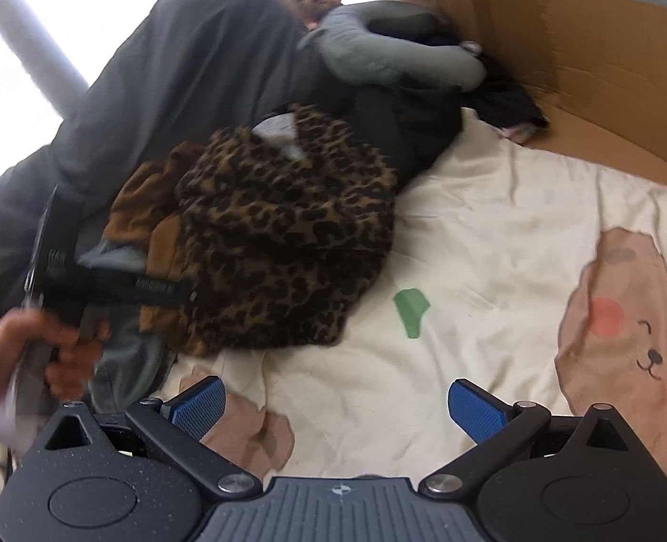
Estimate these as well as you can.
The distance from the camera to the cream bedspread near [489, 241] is 31 cm.
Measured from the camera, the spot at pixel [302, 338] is 35 cm away.
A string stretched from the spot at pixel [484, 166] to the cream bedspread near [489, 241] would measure 12 cm.
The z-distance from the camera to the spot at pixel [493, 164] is 36 cm.
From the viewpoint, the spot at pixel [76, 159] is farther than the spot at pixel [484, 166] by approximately 9 cm.
